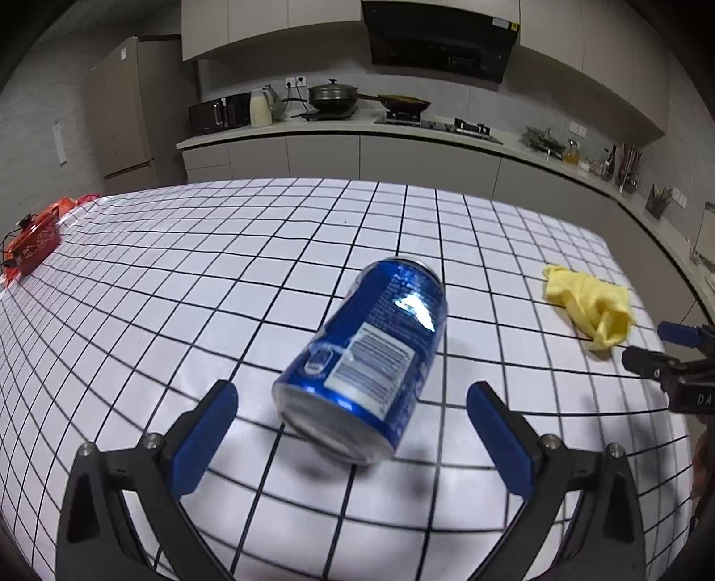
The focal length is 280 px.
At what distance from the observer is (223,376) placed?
0.165 meters

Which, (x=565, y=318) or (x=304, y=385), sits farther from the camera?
(x=565, y=318)

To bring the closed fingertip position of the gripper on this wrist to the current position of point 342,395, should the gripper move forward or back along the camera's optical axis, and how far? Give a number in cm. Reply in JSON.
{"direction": "back", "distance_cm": 3.6}

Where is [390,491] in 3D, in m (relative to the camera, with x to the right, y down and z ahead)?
(0.022, 0.095, 0.115)

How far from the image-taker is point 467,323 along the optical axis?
0.196 metres

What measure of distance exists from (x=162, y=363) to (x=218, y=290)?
0.083m

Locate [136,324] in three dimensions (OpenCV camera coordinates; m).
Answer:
(-0.194, 0.018, 0.195)

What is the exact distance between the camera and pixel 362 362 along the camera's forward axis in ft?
0.344

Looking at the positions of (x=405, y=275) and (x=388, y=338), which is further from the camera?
(x=405, y=275)

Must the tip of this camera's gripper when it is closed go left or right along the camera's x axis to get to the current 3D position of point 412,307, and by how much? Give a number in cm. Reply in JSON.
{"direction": "right", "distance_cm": 3.1}

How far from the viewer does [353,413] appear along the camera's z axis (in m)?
0.092

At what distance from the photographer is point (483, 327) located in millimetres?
192

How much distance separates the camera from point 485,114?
4.387ft

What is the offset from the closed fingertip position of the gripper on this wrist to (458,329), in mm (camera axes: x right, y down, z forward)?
(83, -16, 61)

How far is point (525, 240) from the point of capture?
287mm

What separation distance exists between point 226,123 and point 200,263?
5.828 feet

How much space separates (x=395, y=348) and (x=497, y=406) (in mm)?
49

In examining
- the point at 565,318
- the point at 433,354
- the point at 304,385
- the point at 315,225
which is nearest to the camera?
the point at 304,385

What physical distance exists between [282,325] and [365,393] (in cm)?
11.5

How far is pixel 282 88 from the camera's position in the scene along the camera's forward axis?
1.496 m

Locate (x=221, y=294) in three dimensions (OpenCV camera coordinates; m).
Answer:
(-0.110, -0.009, 0.220)

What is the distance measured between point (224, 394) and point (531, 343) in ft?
0.687

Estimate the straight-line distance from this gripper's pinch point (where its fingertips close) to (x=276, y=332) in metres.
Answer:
0.080

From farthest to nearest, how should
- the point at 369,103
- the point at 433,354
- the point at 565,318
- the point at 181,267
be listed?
the point at 369,103 > the point at 181,267 > the point at 565,318 > the point at 433,354

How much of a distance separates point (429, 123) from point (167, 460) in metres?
1.740

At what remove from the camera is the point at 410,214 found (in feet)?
1.049
